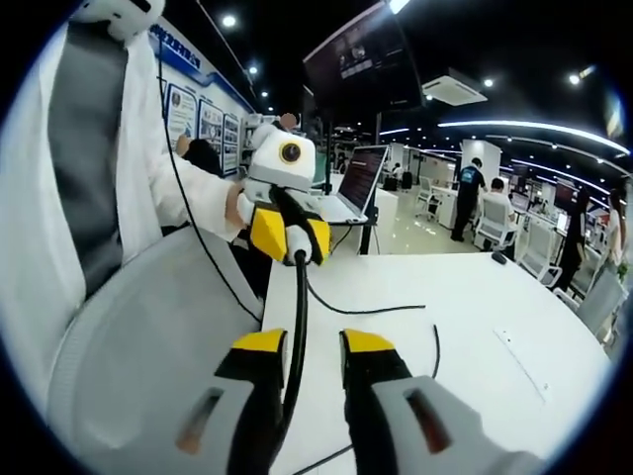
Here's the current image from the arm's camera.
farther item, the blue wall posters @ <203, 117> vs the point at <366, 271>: blue wall posters @ <203, 117>
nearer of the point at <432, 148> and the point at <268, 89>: point at <268, 89>
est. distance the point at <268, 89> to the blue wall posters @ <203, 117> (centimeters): 232
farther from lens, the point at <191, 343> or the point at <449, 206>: point at <449, 206>
